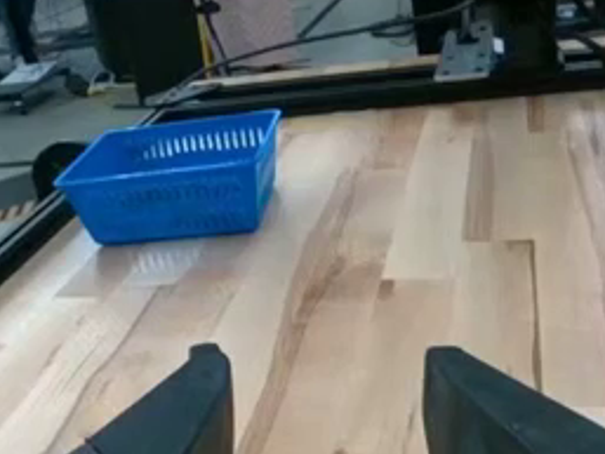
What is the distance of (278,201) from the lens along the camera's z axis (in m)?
0.583

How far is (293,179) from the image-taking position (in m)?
0.617

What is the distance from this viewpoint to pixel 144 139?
24.67 inches

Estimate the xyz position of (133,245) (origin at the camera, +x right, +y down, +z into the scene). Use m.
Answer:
(-0.125, 0.014, 0.553)

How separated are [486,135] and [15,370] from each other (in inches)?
16.19

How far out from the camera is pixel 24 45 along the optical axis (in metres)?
4.571

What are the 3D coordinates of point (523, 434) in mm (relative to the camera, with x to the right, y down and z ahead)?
(22, 21, 77)

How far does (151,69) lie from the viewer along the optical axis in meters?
3.618

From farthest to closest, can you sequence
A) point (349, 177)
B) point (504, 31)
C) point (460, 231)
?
1. point (504, 31)
2. point (349, 177)
3. point (460, 231)

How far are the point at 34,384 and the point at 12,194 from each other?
9.871 ft

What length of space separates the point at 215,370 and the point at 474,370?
3.3 centimetres

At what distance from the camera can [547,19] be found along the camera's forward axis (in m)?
0.693

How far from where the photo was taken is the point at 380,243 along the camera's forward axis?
49.7cm

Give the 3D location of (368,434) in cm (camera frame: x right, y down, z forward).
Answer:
(2.9, 9.1, 33.6)

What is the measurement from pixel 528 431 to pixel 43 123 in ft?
14.163

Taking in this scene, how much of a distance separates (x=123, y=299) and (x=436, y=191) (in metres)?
0.233

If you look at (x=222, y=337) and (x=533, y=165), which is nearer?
(x=222, y=337)

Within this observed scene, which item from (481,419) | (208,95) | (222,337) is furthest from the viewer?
(208,95)

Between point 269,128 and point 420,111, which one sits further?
point 420,111

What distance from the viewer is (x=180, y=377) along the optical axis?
3.70 inches

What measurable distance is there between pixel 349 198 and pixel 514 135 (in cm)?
16.0

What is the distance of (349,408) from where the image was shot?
0.355m

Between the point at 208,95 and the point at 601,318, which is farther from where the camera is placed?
the point at 208,95
